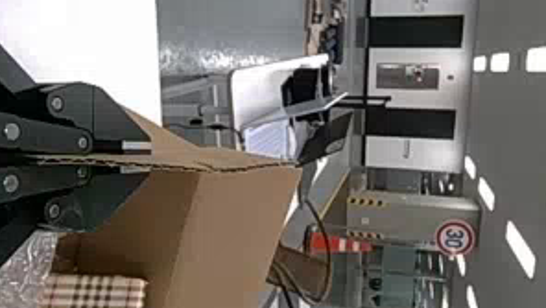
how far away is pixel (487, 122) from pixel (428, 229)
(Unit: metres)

2.27

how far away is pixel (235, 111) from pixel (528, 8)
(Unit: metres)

5.62

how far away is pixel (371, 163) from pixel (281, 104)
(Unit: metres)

9.04

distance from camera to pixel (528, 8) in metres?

5.02

